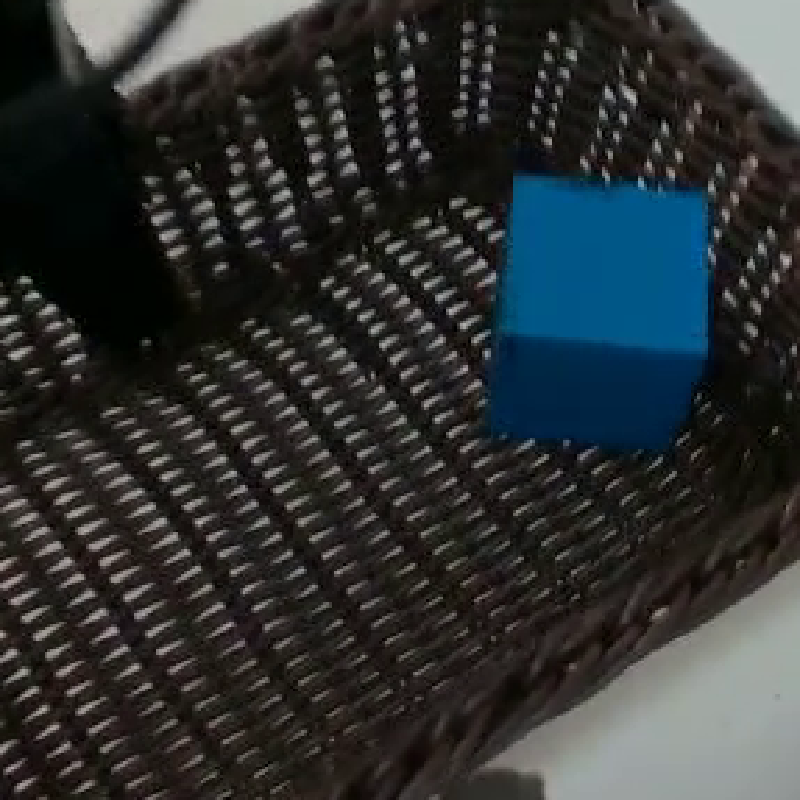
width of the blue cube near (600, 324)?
5.9 centimeters
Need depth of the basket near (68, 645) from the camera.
50.9 centimeters
